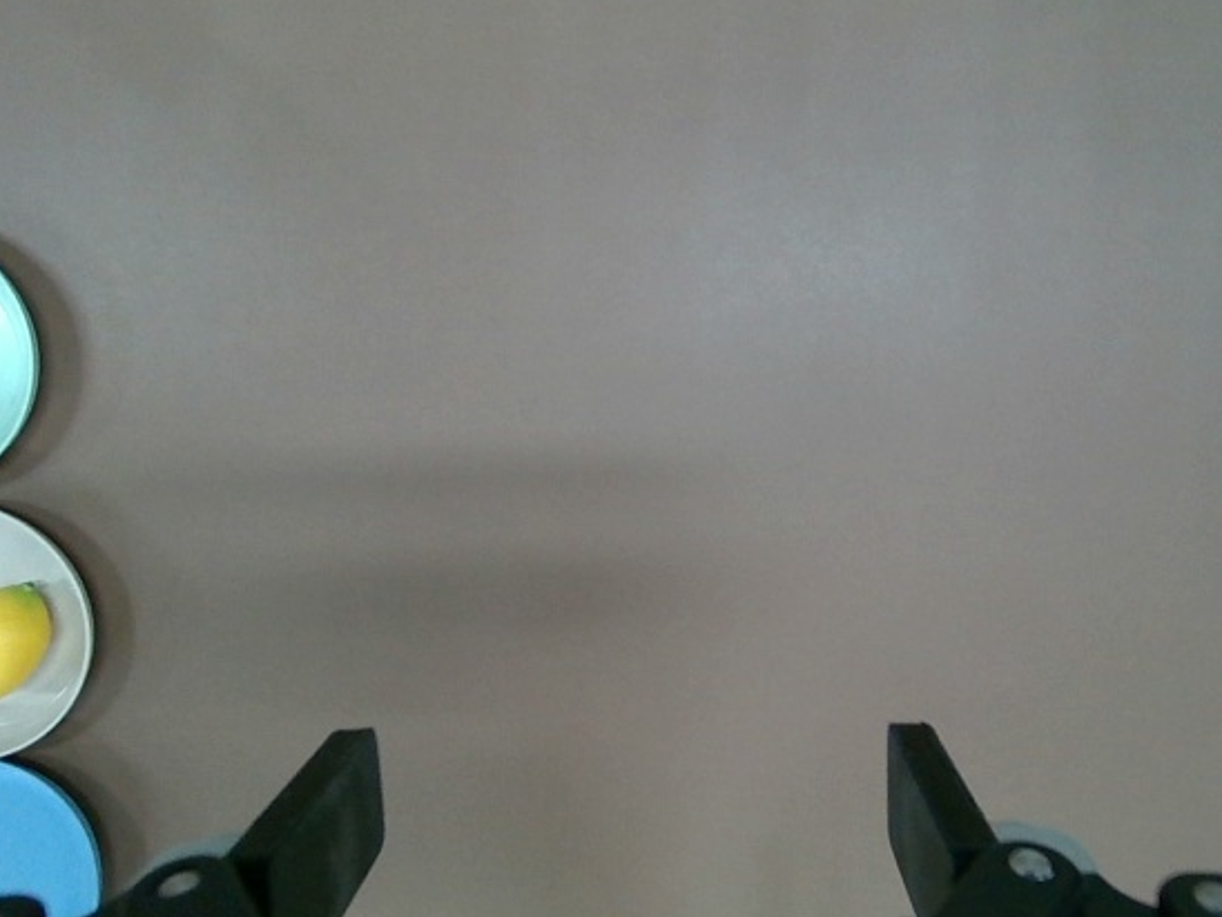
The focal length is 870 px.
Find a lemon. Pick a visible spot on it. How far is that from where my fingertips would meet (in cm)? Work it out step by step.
Where the fingertips would meet: at (637, 737), depth ≈ 16.4 cm
Lemon: at (3, 645), depth ≈ 59.5 cm
Forward = object depth - fingertip depth = 59.5 - 16.4 = 43.1 cm
Right of the fingertips ≈ -47.1 cm
Down from the fingertips ≈ 9.5 cm
Straight-line distance = √(forward² + right² + down²) = √(43.1² + (-47.1)² + 9.5²) = 64.5 cm
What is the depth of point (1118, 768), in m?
0.636
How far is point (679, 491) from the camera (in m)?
0.619
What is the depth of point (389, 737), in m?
0.641
